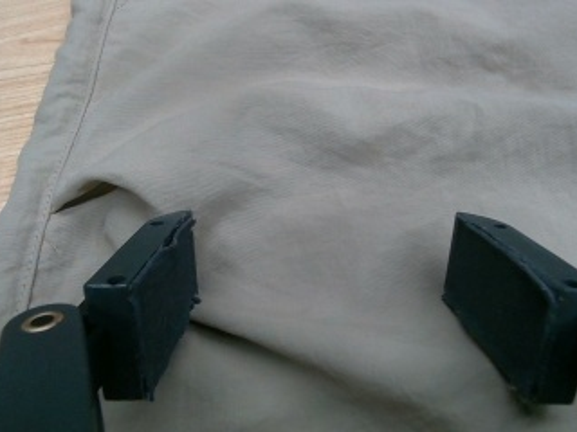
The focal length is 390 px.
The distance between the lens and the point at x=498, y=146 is 12 cm.
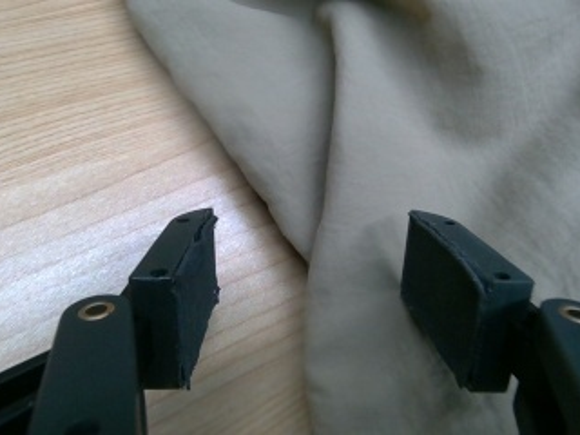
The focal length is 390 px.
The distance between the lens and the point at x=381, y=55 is 13 cm.
